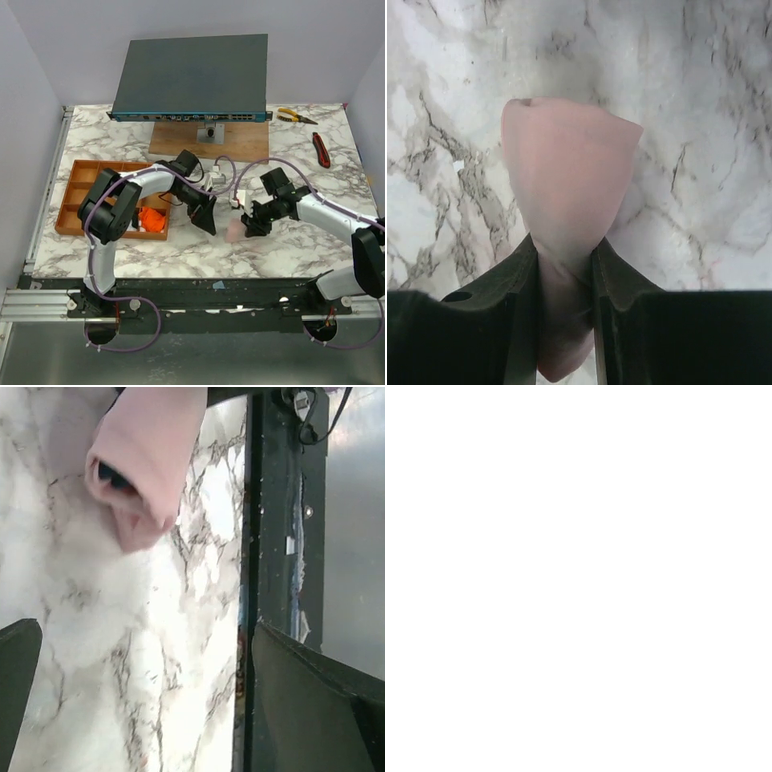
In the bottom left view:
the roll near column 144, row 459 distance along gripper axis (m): 0.03
